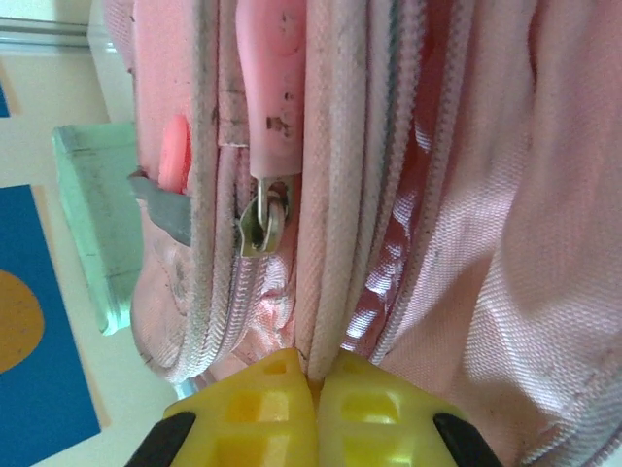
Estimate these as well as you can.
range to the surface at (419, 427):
6.0 cm
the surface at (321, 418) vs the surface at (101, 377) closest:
the surface at (321, 418)
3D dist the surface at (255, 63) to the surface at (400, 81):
2.7 cm
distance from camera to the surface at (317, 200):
7.2 cm
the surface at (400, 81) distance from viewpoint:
6.8 cm
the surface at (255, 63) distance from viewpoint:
7.2 cm
